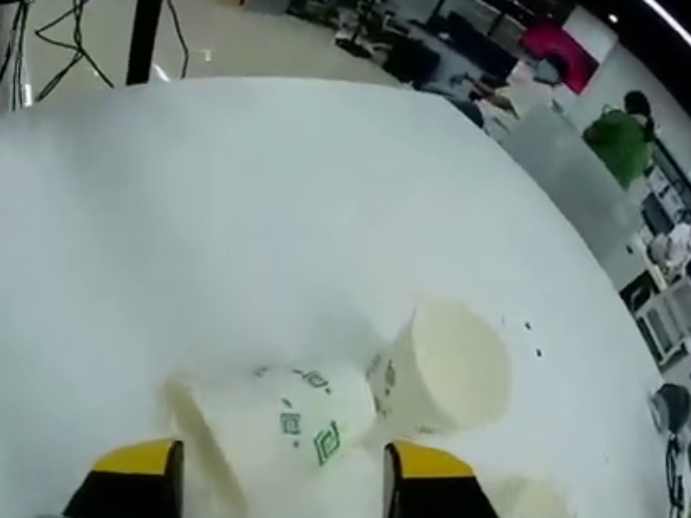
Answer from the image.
Q1. Is the tipped paper cup at pixel <276, 431> or the surface at <170, 68> the nearer one?
A1. Pretty sure it's the tipped paper cup at pixel <276, 431>.

Q2. Is the surface at <170, 355> or the surface at <293, 471> the nearer one?
A2. Pretty sure it's the surface at <293, 471>.

Q3. Is the surface at <162, 32> or the surface at <377, 227> the nearer one?
A3. Pretty sure it's the surface at <377, 227>.

Q4. Is the surface at <360, 399> or the surface at <106, 26> the nearer one?
A4. Pretty sure it's the surface at <360, 399>.

